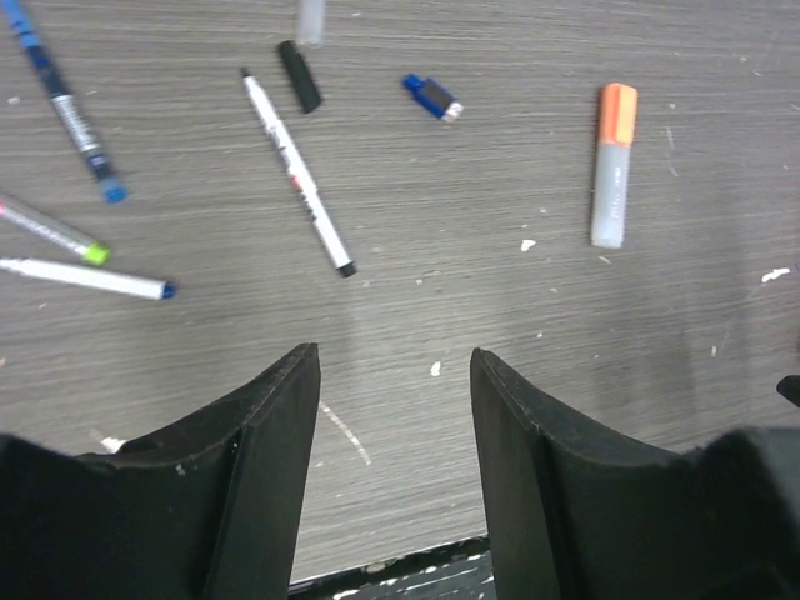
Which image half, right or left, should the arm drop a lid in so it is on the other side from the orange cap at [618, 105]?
Left.
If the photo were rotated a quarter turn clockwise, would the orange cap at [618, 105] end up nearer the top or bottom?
Bottom.
